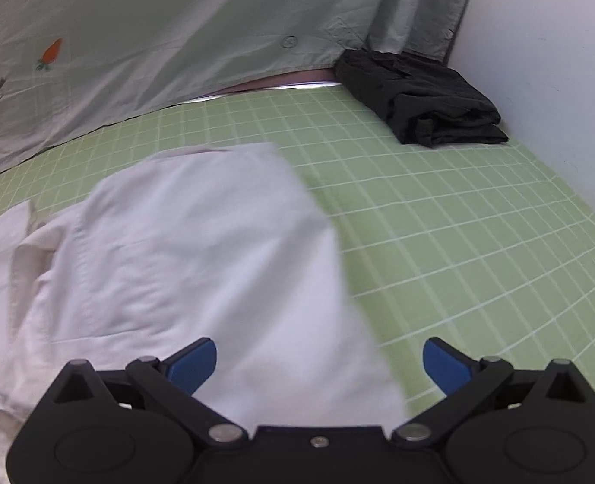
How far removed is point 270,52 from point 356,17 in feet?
0.578

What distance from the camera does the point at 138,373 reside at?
74mm

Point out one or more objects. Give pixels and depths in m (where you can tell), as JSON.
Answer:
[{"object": "folded black garment", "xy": [419, 99], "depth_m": 0.404}, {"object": "white wall", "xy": [575, 47]}, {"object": "mat", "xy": [466, 229], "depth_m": 0.309}]

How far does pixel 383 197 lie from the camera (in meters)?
0.340

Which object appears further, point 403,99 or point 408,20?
point 408,20

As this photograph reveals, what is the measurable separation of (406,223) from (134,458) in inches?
12.20

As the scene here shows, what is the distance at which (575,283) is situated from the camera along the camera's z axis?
0.852 feet

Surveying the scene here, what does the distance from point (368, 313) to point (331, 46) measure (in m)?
0.519

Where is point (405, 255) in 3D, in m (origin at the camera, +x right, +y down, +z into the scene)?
(0.100, 0.012, 0.285)

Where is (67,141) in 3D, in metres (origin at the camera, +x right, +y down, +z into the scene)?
(-0.429, -0.188, 0.459)

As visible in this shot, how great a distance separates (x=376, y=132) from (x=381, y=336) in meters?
0.322

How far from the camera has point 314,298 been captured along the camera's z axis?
20.4 cm

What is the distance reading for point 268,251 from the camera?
211 millimetres

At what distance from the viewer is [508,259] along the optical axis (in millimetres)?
282

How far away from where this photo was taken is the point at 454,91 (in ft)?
1.583

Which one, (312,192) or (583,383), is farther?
(312,192)

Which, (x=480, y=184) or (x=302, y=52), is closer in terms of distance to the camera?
(x=480, y=184)

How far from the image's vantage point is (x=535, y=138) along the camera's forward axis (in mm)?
423
